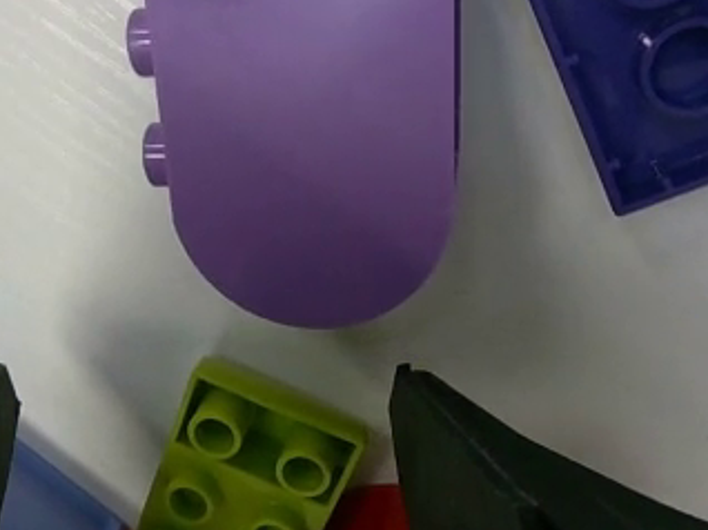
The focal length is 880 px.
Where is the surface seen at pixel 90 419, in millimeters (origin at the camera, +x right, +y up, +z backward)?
(-54, -32, -174)

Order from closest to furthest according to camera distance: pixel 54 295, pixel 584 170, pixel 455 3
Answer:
1. pixel 455 3
2. pixel 584 170
3. pixel 54 295

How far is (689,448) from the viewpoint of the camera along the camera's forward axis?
15.7cm

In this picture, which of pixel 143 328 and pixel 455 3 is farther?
pixel 143 328

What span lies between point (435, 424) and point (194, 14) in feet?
0.210

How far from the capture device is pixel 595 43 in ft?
0.411

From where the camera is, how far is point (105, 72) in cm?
14.4

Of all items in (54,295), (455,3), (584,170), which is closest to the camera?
(455,3)

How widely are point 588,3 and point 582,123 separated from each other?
0.016 m

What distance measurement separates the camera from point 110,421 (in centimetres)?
17.3

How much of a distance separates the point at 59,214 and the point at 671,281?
10.6 cm

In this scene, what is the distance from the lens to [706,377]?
152mm

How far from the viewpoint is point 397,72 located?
0.356ft

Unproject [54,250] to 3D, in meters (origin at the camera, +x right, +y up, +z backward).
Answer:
(-0.057, 0.003, -0.160)

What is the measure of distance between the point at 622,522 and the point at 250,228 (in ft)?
0.196

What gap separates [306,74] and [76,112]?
5.7 centimetres

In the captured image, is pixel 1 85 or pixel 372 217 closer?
pixel 372 217

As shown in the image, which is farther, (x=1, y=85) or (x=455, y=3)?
(x=1, y=85)

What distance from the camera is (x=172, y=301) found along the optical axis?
0.160 metres

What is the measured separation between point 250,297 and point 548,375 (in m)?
0.059

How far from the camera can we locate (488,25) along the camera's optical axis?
134 mm

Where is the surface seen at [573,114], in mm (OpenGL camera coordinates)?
(33, 23, -138)

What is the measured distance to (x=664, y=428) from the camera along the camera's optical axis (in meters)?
0.157
